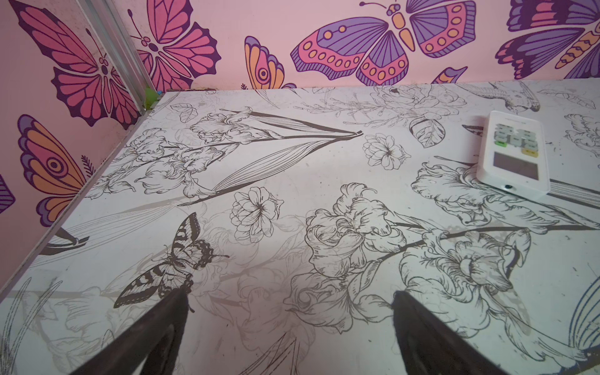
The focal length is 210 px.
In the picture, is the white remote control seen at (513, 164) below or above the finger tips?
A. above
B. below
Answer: A
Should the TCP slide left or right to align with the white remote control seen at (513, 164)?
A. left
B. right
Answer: B
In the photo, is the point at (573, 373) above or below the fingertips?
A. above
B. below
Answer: B
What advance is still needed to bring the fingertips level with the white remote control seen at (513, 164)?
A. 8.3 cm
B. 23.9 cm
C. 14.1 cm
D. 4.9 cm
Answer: C
